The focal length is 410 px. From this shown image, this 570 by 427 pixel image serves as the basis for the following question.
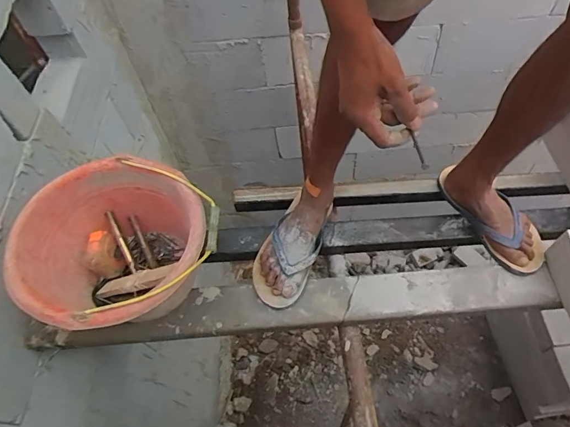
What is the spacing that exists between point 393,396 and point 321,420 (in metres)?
0.428

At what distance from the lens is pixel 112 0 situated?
1.375 m

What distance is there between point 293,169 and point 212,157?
18.79 inches

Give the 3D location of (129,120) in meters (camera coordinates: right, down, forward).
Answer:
(-0.543, -0.329, 1.500)

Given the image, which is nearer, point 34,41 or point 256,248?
point 256,248

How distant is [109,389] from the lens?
117.1 cm

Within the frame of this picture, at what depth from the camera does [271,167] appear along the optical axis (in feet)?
6.997

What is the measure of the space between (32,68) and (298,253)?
2.715 feet

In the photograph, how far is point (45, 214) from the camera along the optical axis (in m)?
0.725

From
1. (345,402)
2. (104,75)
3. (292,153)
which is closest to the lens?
(104,75)

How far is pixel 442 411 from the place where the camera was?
90.03 inches

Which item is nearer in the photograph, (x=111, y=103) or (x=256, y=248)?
(x=256, y=248)

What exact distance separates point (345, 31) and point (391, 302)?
542 millimetres

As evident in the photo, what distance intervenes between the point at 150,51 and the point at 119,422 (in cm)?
126.2

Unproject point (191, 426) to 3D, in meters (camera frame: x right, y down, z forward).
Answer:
(-0.432, 0.996, 1.973)

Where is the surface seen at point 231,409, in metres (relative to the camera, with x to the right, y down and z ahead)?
(-0.319, 1.180, 2.518)

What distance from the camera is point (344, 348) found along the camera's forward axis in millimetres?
804

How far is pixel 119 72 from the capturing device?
1.421 meters

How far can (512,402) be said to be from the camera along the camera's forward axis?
7.425 feet

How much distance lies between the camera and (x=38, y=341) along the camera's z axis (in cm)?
82.8

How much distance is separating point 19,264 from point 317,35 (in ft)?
3.693

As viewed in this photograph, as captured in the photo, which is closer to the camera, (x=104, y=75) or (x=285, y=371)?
(x=104, y=75)

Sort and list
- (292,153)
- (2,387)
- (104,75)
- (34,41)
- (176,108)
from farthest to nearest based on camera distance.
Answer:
1. (292,153)
2. (176,108)
3. (104,75)
4. (34,41)
5. (2,387)
